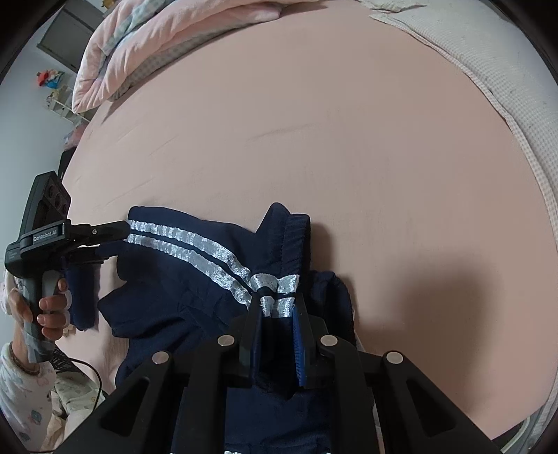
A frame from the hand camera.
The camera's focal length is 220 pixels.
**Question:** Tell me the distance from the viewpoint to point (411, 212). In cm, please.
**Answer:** ~14.8 cm

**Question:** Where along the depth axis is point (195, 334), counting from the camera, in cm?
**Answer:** ~17.9 cm

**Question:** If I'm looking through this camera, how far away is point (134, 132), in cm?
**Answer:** ~38.4 cm

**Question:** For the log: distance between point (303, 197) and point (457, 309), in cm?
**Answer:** ~16.2 cm

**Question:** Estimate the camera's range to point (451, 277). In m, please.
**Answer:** ~0.125 m

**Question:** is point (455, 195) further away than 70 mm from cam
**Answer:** yes

